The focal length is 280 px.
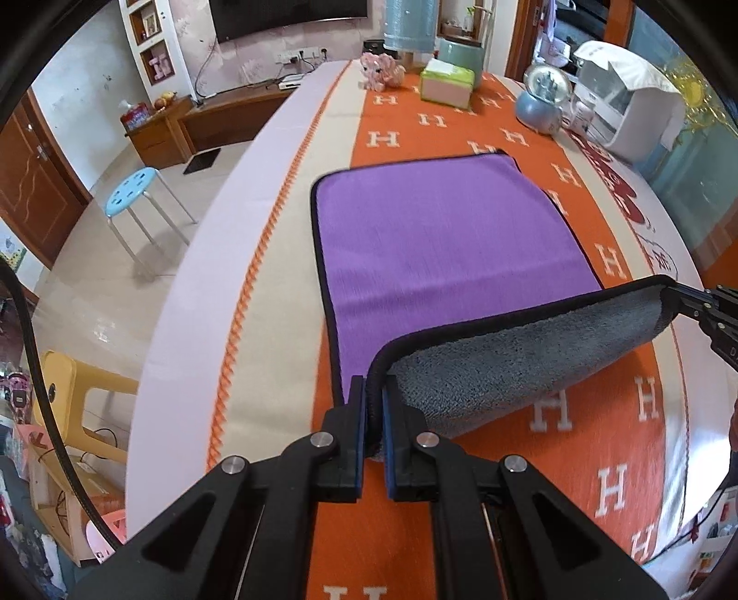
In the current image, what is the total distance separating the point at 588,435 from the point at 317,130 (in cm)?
51.9

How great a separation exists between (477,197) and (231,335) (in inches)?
11.46

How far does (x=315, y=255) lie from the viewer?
25.2 centimetres

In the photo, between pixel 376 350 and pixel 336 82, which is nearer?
pixel 376 350

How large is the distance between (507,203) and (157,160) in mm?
2576

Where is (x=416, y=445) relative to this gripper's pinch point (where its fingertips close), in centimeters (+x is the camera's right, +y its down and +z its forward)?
(1.4, 0.2, -5.8)

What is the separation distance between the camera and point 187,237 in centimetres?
129.3

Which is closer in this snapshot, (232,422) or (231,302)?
(232,422)

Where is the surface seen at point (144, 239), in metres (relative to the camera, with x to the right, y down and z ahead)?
(-1.391, -0.455, 1.321)

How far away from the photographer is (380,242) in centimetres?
25.7

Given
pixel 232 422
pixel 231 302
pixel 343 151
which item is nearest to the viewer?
pixel 232 422

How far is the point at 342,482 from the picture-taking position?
0.062 meters

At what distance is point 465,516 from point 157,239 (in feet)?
6.075

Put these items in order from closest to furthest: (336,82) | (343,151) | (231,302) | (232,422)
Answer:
(232,422) → (231,302) → (343,151) → (336,82)

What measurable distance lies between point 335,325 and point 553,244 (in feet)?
0.817

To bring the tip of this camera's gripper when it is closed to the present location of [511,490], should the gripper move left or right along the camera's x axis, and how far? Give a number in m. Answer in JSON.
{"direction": "right", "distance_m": 0.035}

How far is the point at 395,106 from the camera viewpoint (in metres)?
0.417

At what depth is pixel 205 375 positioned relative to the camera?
0.207m

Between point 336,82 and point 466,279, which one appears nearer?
point 466,279

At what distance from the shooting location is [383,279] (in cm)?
23.9

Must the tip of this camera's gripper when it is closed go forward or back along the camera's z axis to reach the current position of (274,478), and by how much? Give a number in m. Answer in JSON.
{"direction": "back", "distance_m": 0.073}

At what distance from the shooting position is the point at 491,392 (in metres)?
0.123

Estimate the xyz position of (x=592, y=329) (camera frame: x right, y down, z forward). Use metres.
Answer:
(0.142, 0.010, 0.138)

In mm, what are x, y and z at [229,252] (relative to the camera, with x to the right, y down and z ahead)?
(-143, -62, 265)

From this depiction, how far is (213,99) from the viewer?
150.1 cm

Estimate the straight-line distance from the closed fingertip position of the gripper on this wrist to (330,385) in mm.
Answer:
81

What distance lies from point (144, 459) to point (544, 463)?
0.339 metres
